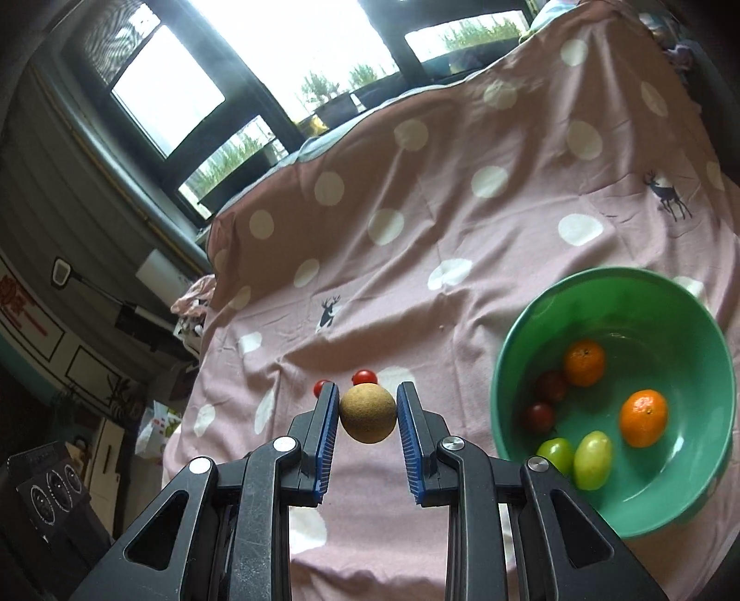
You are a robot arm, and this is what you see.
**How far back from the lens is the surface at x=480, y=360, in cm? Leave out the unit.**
24.5

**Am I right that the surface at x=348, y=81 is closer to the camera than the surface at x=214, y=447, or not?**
No.

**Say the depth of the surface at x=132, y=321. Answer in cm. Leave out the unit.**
102.6

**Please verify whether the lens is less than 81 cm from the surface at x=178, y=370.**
No.

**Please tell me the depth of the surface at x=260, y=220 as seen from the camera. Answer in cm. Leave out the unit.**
59.9

